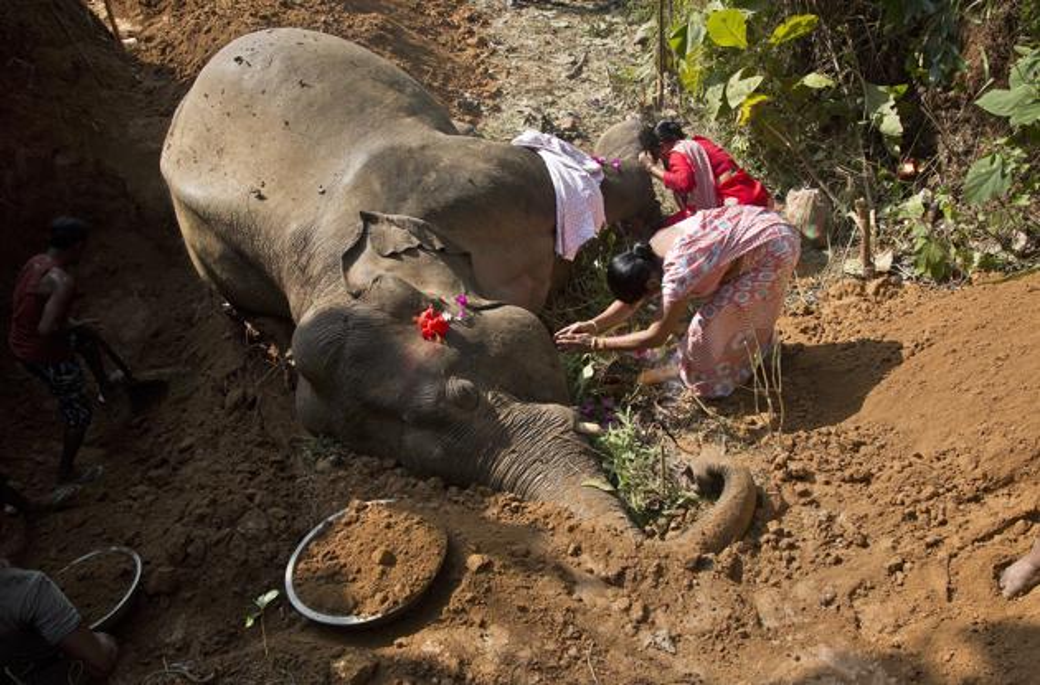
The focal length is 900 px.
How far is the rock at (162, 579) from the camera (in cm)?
407.0
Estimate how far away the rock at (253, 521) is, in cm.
430.9
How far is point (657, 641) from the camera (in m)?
3.42
